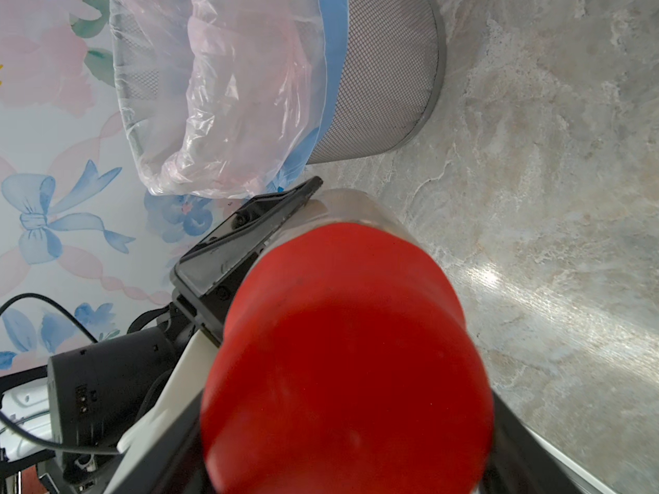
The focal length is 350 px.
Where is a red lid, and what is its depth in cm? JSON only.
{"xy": [349, 402], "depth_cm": 6.9}
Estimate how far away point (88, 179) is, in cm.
58.0
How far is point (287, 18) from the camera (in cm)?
23.6
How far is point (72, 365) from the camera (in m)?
0.20
